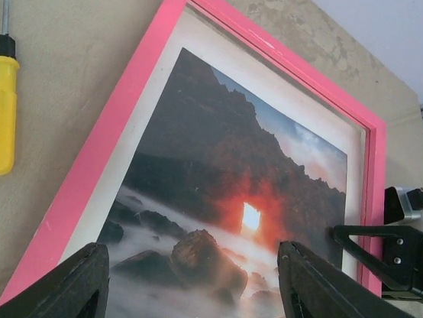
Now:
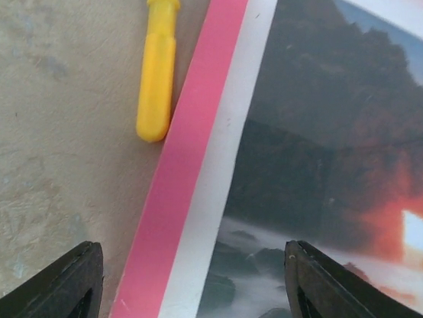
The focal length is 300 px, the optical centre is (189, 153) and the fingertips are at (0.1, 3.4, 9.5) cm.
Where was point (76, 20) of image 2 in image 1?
out of view
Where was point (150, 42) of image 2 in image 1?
out of view
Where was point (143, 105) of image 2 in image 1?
out of view
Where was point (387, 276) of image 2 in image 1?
[228, 241]
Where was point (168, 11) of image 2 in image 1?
[8, 71]
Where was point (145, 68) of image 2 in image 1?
out of view
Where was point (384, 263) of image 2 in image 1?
[227, 233]
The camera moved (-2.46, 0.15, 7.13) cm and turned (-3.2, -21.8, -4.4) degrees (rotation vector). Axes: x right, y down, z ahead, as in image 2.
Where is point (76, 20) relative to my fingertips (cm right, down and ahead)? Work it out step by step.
In image 1: out of view, so can't triangulate
Estimated depth ≈ 16.4 cm
Right of the camera ≈ -6.3 cm
Down from the camera ≈ -7.4 cm
Offset = (right, down, depth) − fingertips = (-6.3, -7.4, 16.4) − (0.1, 3.4, 9.5) = (-6.4, -10.8, 6.9) cm
Would the fingertips close on that exact spot? no
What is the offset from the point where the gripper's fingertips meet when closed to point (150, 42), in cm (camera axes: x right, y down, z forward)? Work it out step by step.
In image 1: out of view, so can't triangulate
Estimated depth ≈ 15.8 cm
Right of the camera = (x − centre x) × depth / focal length = (150 − 189) × 15.8 / 300 = -2.1 cm
Down from the camera = (y − centre y) × depth / focal length = (42 − 153) × 15.8 / 300 = -5.8 cm
Offset = (right, down, depth) − fingertips = (-2.1, -5.8, 15.8) − (0.1, 3.4, 9.5) = (-2.2, -9.2, 6.3) cm
Would the fingertips close on that exact spot? no
